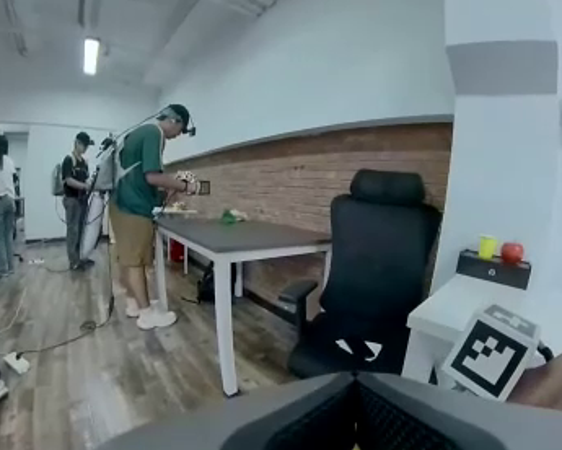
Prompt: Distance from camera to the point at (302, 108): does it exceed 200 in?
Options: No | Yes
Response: No

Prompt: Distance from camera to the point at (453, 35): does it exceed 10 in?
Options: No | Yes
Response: Yes

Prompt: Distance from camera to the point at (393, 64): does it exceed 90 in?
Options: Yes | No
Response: No

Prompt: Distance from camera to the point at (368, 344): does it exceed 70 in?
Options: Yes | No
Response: No

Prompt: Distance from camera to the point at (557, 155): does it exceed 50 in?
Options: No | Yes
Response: No

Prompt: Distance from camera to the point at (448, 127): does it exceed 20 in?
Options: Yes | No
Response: Yes

